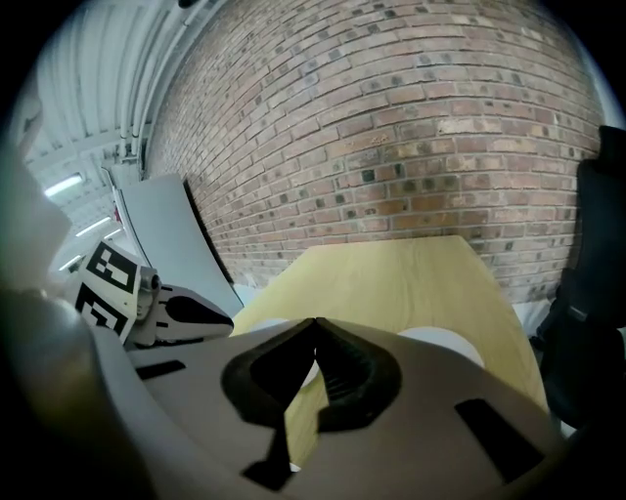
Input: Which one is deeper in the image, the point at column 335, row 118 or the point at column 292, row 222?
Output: the point at column 292, row 222
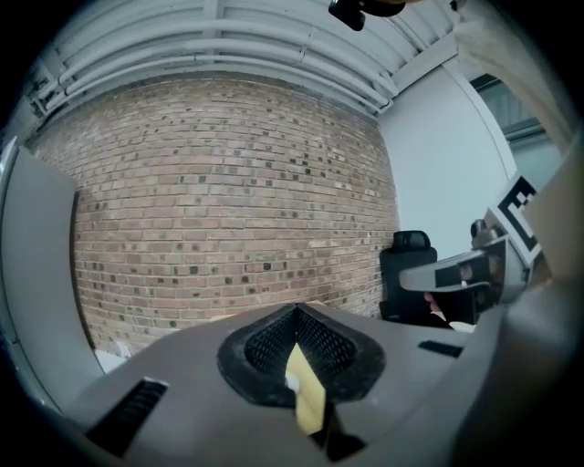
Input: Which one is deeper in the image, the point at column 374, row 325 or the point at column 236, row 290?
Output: the point at column 236, row 290
